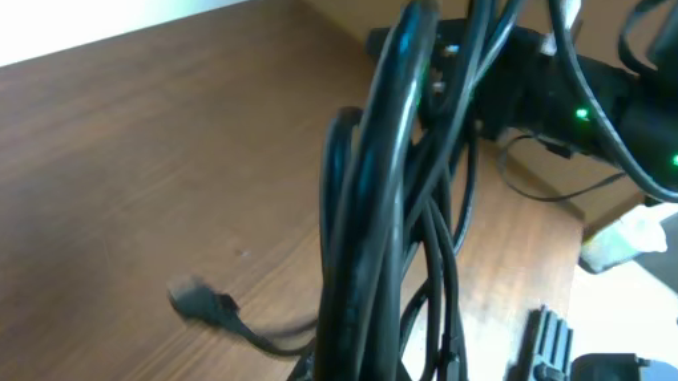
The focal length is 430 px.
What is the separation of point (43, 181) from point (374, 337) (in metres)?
0.514

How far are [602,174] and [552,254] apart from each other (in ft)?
0.717

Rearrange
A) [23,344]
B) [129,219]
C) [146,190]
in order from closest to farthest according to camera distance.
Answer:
[23,344], [129,219], [146,190]

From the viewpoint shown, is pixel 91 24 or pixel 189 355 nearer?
pixel 189 355

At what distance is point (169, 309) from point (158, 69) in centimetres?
37.9

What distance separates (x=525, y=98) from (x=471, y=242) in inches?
17.53

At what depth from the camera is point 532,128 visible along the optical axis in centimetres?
27.3

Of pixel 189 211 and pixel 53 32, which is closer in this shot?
pixel 189 211

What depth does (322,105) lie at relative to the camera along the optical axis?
754 millimetres

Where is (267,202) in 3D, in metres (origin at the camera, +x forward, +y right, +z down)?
(0.571, -0.092, 0.016)

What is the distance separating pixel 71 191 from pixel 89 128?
0.101m

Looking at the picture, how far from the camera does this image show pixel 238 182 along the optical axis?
57.4 centimetres

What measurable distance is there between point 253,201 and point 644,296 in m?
2.464

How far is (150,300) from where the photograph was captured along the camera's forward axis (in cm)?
43.3

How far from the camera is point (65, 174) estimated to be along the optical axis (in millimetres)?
486

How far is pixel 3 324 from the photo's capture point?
0.374 meters

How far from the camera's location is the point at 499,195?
2.608 feet

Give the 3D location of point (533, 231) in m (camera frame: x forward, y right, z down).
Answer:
(0.767, 0.355, 0.075)

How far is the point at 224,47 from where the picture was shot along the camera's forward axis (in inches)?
29.45

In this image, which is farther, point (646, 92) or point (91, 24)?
point (91, 24)

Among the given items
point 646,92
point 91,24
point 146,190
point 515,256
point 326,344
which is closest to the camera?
point 326,344

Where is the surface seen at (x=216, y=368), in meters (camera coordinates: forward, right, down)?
(0.414, -0.118, 0.172)

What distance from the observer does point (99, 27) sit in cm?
62.5
